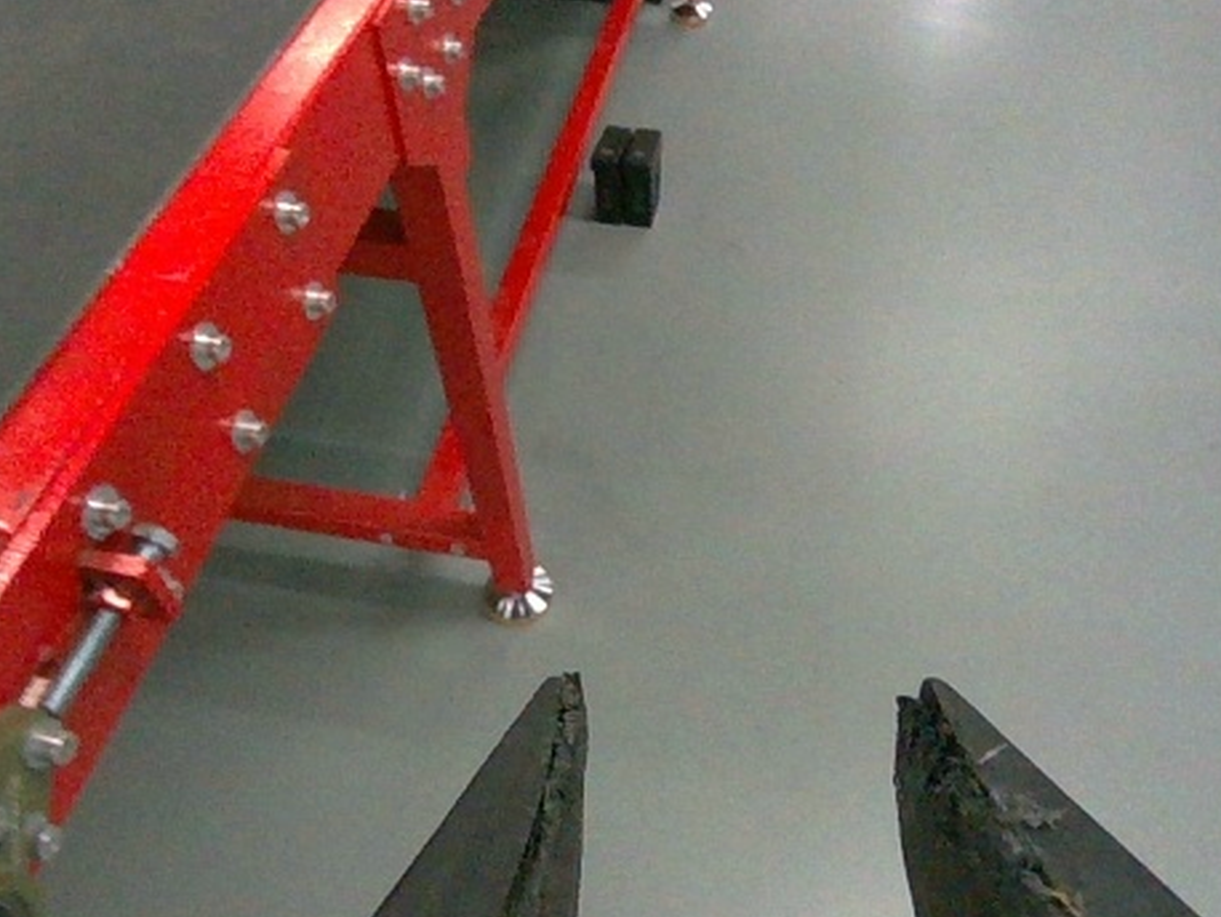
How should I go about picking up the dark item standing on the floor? Grip its sides gently, lift straight up
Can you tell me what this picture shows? A red metal frame with silver bolts stands on a smooth grey floor, with a dark blocky item near it and two worn dark gripper fingers in the foreground.
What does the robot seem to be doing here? The open gripper may be getting ready to pick something up from the floor, though it isn't holding anything yet.
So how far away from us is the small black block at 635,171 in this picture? Approximately 163 cm
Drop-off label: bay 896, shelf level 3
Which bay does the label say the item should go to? The label says it should go to bay 896.
